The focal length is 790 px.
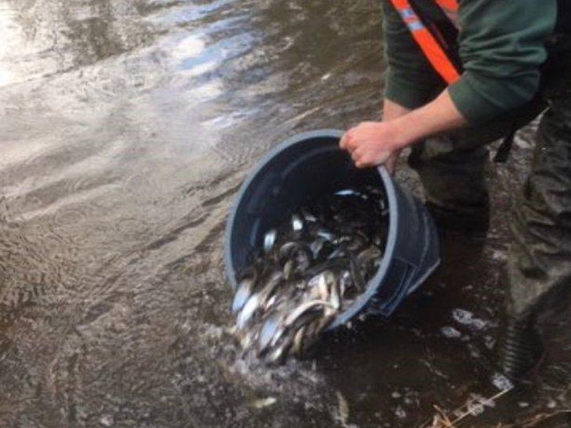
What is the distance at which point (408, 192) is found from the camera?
2908mm

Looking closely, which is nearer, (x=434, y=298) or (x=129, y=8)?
(x=434, y=298)

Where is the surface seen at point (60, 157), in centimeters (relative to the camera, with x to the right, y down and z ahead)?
(-127, -32, 444)

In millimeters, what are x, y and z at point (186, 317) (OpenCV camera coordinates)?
(-407, 428, 3245)

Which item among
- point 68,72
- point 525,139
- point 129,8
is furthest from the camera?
point 129,8

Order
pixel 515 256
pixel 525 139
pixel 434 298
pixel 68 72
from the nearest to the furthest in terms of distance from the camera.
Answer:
pixel 515 256 < pixel 434 298 < pixel 525 139 < pixel 68 72

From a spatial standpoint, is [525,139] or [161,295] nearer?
[161,295]

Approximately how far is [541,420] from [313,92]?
2.91 metres

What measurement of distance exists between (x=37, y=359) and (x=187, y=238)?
964 millimetres

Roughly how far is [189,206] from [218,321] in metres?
0.95

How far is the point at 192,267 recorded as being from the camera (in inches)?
140

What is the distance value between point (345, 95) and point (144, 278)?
2.08 m

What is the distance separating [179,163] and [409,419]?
7.11ft

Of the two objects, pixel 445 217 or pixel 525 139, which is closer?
pixel 445 217

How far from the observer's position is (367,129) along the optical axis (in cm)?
262

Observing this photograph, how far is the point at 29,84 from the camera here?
5239mm

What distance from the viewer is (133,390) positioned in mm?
2892

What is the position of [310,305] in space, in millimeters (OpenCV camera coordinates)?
(89, 319, 2746)

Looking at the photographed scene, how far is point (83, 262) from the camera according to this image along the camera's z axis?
3606 millimetres

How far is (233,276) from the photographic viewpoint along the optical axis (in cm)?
292

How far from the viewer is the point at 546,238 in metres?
2.61

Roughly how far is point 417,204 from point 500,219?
0.91 metres

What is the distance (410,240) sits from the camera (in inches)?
107
